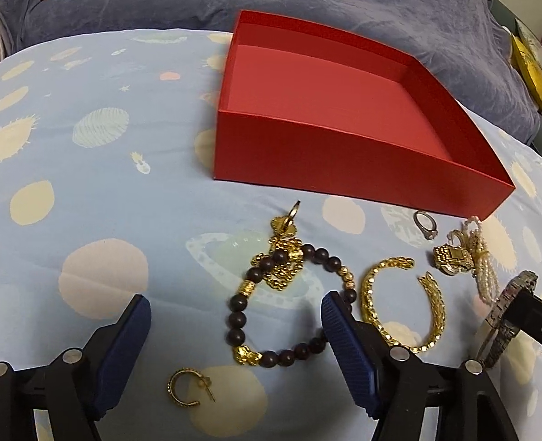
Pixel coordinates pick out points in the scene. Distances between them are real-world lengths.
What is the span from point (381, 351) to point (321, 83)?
272 millimetres

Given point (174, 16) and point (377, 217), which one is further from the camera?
point (174, 16)

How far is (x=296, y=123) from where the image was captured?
13.5 cm

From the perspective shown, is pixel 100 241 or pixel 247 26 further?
pixel 247 26

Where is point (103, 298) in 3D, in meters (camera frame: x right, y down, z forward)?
(-0.078, 0.037, 0.112)

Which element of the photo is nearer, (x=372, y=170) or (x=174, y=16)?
(x=372, y=170)

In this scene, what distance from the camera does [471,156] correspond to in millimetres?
223

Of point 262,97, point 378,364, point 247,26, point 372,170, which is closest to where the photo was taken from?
point 378,364

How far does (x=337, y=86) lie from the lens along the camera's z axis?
27.9cm

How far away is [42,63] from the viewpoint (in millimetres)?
234

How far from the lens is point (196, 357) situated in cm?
10.9

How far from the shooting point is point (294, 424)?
0.100 m

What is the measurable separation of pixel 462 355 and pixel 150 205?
0.697 feet

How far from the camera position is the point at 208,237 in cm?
14.4

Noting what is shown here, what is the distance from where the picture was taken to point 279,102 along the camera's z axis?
232mm

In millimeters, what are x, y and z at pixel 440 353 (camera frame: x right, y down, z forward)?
(103, 76, 131)

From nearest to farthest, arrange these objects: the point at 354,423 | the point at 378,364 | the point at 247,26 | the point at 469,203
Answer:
the point at 378,364
the point at 354,423
the point at 469,203
the point at 247,26

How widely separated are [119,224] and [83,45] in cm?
33.1

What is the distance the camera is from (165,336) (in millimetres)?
111

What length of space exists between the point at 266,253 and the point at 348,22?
31.44 inches

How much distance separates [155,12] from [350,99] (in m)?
0.694

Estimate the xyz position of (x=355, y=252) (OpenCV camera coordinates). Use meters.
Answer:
(0.050, 0.018, 0.159)

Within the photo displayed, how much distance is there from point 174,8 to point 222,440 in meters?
0.887
